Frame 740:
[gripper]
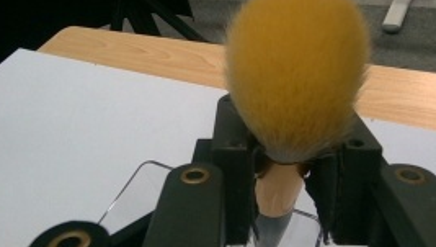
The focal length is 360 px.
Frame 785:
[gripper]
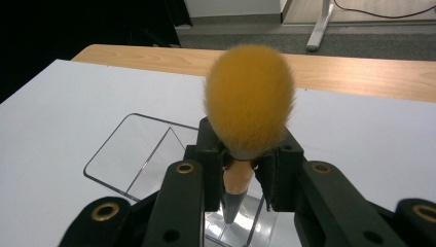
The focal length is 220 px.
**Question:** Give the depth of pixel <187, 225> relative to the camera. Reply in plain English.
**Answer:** About 0.049 meters from the camera.

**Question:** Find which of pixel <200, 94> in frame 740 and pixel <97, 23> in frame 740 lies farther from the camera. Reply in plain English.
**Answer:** Pixel <97, 23> in frame 740, it's more distant.

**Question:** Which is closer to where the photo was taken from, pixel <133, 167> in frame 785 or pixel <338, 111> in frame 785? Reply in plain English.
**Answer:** Pixel <133, 167> in frame 785 is nearer the lens.

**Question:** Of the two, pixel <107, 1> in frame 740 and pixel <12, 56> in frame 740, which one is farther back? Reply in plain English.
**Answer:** Pixel <107, 1> in frame 740, it's more distant.

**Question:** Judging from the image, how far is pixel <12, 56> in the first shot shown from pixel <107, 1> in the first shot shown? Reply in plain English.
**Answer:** It's about 0.860 meters.

